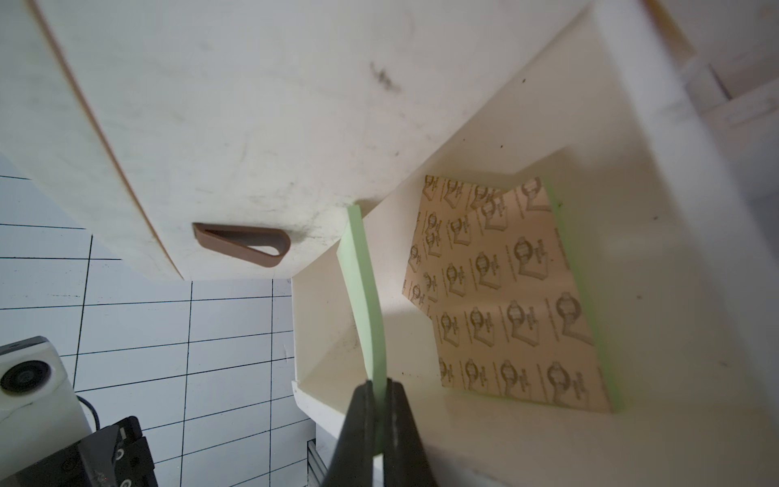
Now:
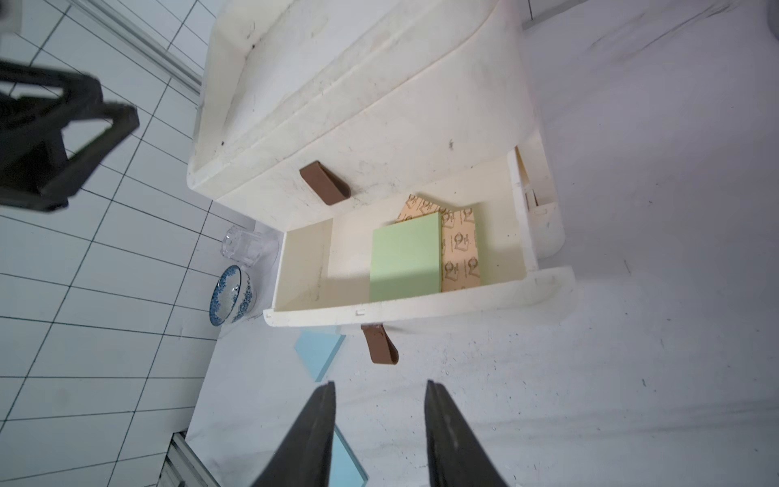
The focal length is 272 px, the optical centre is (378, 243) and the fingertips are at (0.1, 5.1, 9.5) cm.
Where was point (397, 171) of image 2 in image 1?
[327, 184]
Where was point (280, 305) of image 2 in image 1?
[304, 376]
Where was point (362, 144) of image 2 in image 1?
[211, 177]
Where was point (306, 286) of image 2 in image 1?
[336, 336]
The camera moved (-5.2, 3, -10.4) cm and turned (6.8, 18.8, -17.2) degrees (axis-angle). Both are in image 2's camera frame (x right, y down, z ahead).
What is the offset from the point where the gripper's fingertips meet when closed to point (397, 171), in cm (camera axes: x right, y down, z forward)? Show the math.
In image 1: (327, 184)
Lens distortion: small
Corrected for the turn = (327, 184) rotated by (-6.8, -18.8, 17.2) degrees = (246, 185)
Disparity in x = 246 − 397 = -151 px
Pixels from centre = 246 − 378 = -132 px
Depth = (focal length × move right − pixels from centre × move ahead) / disparity = (272 × (-5.2) − (-132) × (-10.4)) / (-151) = (-1414.4 − 1372.8) / (-151) = -2787.2 / (-151) = 18.5 cm
Right of the camera ≈ 1.3 cm
Down from the camera ≈ -4.6 cm
Offset = (right, down, depth) − fingertips = (1.3, -4.6, 18.5) − (0.1, 5.1, 9.5) = (1.2, -9.7, 9.0) cm
Would closing now pinch that exact spot? no
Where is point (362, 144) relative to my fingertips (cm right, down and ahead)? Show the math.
In image 1: (211, 177)
Lens distortion: small
Corrected for the turn = (211, 177) rotated by (-6.8, -18.8, 17.2) degrees = (97, 122)
Disparity in x = 97 − 362 = -265 px
Pixels from centre = 97 − 378 = -281 px
Depth = (focal length × move right − pixels from centre × move ahead) / disparity = (272 × (-5.2) − (-281) × (-10.4)) / (-265) = (-1414.4 − 2922.4) / (-265) = -4336.8 / (-265) = 16.4 cm
Right of the camera ≈ -0.9 cm
Down from the camera ≈ -5.5 cm
Offset = (right, down, depth) − fingertips = (-0.9, -5.5, 16.4) − (0.1, 5.1, 9.5) = (-1.0, -10.6, 6.9) cm
Would closing now pinch that exact spot? no
